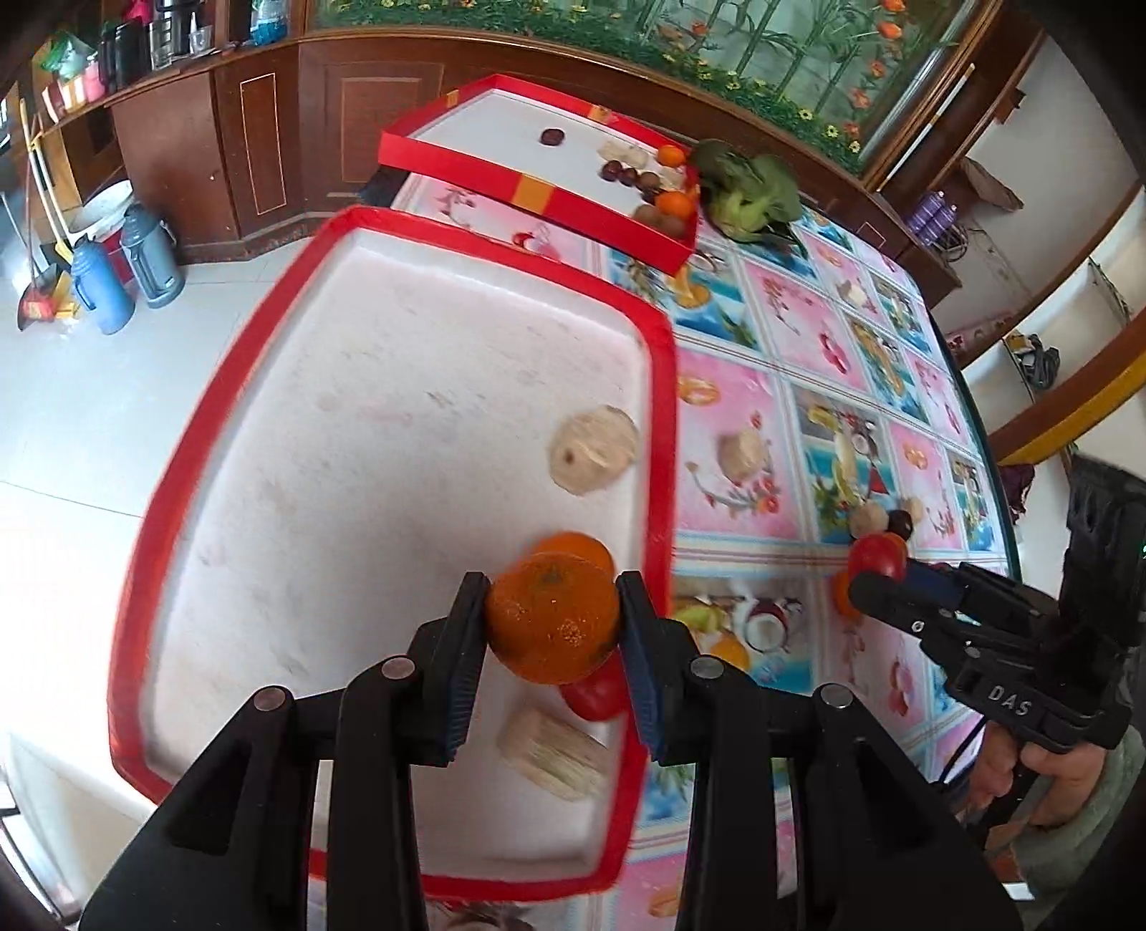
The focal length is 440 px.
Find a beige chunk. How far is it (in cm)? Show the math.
Location: (594, 444)
Endpoints: (549, 465), (638, 434)
Span in the image = √((638 − 549)² + (465 − 434)²) = 94 px
True span ≈ 4.4 cm
Depth = focal length × true span / span in the image = 440 × 4.4 / 94 = 20.6 cm
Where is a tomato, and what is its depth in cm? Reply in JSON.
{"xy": [881, 554], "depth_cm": 15.5}
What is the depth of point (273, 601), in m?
0.143
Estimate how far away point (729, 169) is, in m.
0.319
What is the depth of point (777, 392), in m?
0.292
